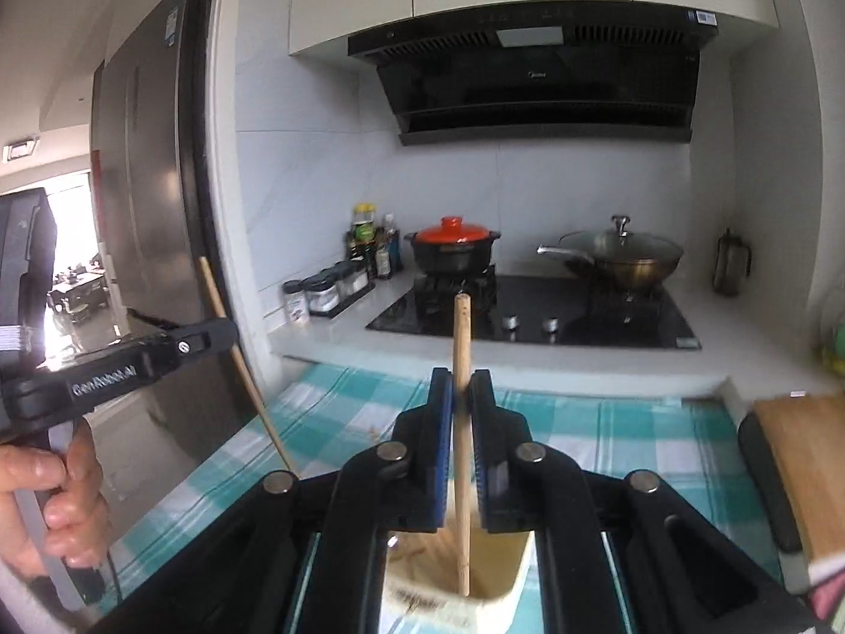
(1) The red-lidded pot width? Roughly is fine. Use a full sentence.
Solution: The real width of the red-lidded pot is roughly 8 in.
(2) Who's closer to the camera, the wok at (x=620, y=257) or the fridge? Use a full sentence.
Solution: Depth-wise, of the wok at (x=620, y=257) and the fridge, the nearer is the wok.
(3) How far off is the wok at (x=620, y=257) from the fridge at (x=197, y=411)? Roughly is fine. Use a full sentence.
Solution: The fridge at (x=197, y=411) and the wok at (x=620, y=257) are 57 in apart.
